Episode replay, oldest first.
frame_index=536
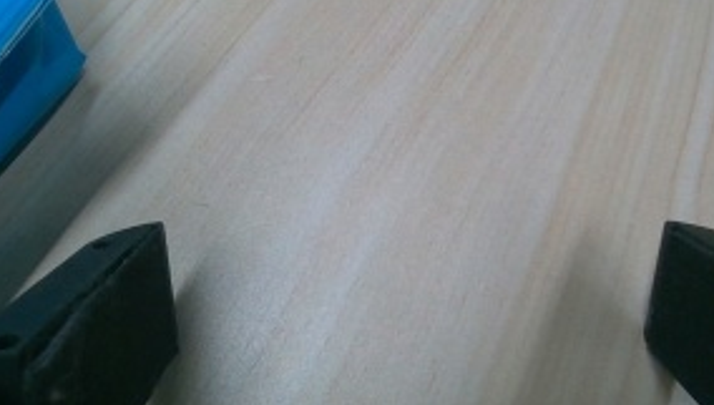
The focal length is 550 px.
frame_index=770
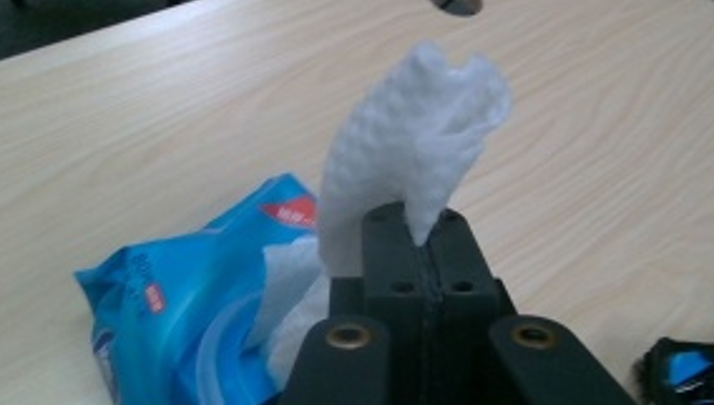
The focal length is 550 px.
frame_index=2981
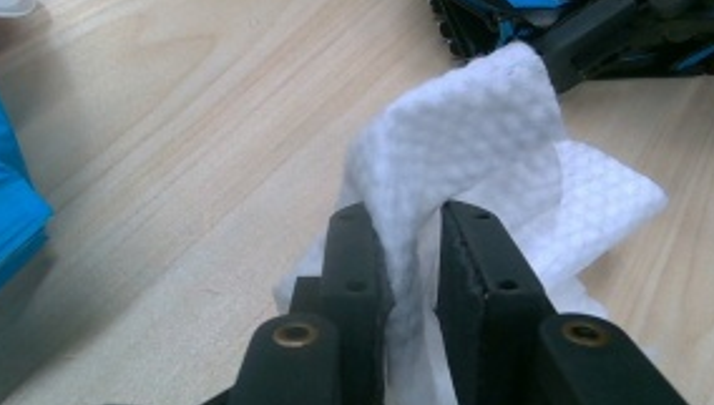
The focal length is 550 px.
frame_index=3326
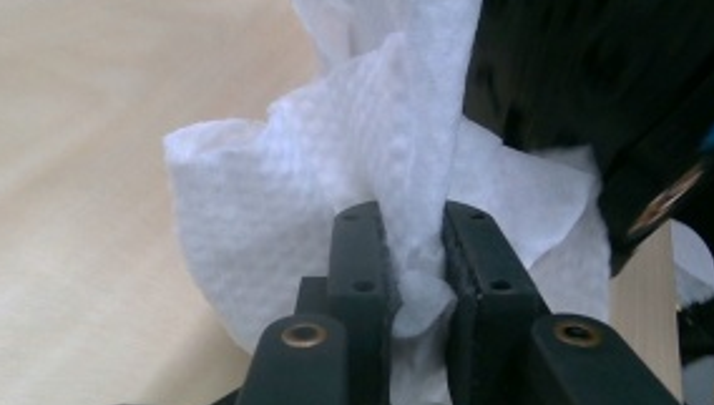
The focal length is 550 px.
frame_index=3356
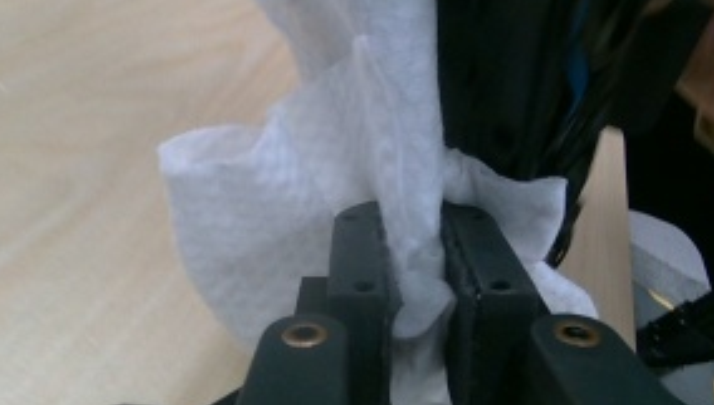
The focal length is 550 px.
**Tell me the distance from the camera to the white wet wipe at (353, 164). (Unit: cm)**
10.6

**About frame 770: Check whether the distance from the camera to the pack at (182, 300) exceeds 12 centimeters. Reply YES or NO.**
YES

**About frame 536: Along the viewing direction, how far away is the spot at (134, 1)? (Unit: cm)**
14.1

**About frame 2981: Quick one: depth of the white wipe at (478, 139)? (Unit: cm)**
10.9

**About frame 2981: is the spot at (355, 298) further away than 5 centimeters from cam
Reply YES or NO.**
YES

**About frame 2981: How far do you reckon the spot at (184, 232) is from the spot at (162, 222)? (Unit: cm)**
0.6

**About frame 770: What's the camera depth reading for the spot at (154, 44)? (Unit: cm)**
37.0

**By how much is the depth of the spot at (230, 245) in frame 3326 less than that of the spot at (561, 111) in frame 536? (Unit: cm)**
2.1

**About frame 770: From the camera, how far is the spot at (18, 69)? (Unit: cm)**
33.8

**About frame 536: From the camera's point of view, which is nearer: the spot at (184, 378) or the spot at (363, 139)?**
spot at (184, 378)

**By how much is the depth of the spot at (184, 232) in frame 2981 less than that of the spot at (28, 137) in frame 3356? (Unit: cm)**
4.6

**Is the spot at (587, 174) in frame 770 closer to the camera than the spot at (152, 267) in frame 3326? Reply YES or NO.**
NO

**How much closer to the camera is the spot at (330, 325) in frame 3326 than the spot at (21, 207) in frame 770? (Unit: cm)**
22.1

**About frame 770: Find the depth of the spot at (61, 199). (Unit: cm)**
29.6

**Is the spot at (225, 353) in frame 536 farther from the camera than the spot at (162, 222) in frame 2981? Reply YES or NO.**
NO

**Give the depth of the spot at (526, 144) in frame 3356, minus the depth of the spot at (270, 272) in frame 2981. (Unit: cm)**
-3.8

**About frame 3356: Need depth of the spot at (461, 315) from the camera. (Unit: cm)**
8.1

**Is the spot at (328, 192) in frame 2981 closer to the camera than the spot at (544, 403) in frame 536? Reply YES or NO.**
NO

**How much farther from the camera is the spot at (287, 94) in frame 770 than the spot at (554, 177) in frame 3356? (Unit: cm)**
25.3

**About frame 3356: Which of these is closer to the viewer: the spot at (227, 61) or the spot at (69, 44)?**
spot at (69, 44)

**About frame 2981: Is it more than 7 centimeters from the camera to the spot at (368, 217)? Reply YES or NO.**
YES

